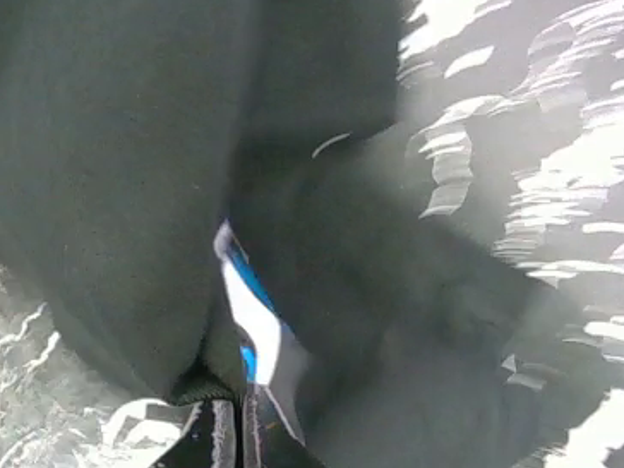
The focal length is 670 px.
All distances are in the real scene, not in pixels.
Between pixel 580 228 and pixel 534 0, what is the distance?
0.119 metres

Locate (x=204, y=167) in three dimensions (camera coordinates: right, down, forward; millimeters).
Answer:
(-43, -26, 270)

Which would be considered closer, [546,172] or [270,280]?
[270,280]

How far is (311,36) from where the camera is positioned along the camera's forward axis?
33.8 cm

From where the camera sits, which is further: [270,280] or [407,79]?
[407,79]

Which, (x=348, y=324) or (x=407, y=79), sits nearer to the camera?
(x=348, y=324)

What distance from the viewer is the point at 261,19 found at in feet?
1.064

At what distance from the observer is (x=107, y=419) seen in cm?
29.0

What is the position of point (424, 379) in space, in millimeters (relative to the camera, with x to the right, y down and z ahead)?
(52, 68, 313)

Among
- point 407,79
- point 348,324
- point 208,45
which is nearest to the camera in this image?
point 208,45

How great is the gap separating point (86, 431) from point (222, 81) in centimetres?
16.4

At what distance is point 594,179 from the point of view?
1.156 feet

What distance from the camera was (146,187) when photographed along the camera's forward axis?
263mm

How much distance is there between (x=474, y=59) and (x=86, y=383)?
247mm

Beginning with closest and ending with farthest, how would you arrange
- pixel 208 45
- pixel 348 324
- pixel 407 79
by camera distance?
pixel 208 45
pixel 348 324
pixel 407 79

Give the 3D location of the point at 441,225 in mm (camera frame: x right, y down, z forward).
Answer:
(62, -3, 334)

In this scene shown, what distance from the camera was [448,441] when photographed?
1.009 feet

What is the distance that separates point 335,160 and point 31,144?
140mm

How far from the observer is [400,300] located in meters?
0.323

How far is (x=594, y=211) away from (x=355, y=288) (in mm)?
127

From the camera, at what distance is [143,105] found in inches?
10.72

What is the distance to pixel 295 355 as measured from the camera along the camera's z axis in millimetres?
303

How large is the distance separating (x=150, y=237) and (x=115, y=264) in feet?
0.057
